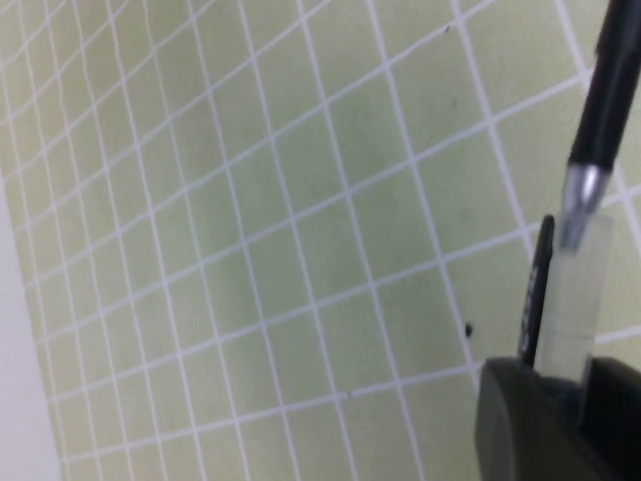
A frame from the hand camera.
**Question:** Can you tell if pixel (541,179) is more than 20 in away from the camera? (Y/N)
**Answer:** N.

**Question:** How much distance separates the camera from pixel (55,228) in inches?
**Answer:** Approximately 19.2 in.

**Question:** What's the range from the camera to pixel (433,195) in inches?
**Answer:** Approximately 11.1 in.

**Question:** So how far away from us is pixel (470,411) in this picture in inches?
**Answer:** About 10.4 in from the camera.

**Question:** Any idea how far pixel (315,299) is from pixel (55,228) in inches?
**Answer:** Best guess: 10.6 in.

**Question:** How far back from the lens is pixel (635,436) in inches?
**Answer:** 3.7 in, roughly.

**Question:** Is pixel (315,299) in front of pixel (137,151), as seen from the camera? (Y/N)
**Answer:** Y.

